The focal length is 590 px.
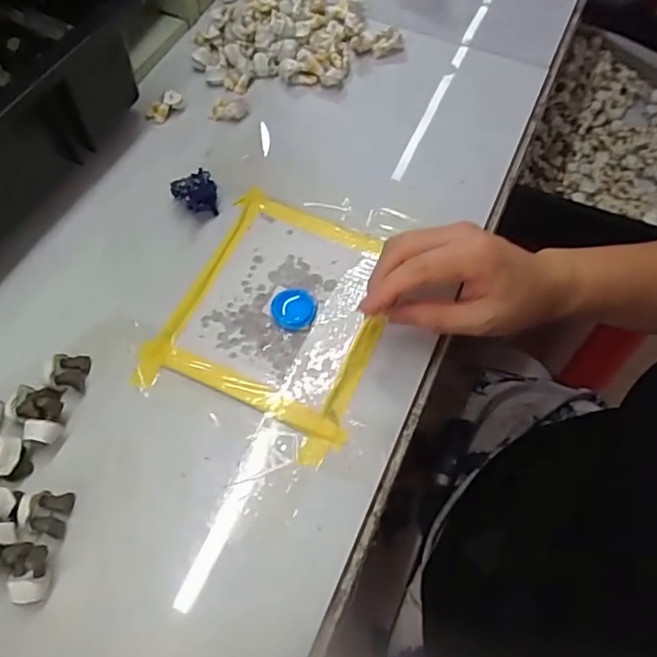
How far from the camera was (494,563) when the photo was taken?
0.512 metres

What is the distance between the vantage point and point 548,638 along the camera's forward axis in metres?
0.497

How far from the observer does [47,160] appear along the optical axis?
0.415 m

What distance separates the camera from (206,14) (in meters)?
0.521

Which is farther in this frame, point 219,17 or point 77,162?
point 219,17

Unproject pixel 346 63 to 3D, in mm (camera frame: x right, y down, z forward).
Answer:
(15, -229, 501)

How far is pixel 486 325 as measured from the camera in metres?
0.353

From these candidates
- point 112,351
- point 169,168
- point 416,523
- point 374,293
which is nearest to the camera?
point 374,293

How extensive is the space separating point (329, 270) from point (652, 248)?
0.222 metres

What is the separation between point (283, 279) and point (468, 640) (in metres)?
0.336

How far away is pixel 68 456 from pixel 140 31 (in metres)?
0.394

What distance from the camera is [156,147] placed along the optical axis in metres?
0.456

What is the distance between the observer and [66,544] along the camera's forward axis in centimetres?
33.0

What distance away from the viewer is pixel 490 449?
514 mm

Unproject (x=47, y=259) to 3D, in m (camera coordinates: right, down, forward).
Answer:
(-0.214, -0.052, 0.433)

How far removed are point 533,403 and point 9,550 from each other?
414 millimetres

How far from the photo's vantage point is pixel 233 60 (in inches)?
19.83

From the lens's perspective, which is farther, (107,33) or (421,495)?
(421,495)

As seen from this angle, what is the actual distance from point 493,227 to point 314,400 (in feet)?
0.663

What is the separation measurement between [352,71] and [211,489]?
36.8 cm

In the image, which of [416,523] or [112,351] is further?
[416,523]

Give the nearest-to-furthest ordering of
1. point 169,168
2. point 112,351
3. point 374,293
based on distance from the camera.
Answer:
point 374,293 < point 112,351 < point 169,168

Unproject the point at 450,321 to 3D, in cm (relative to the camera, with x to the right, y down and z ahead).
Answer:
(7.2, -0.4, 35.4)
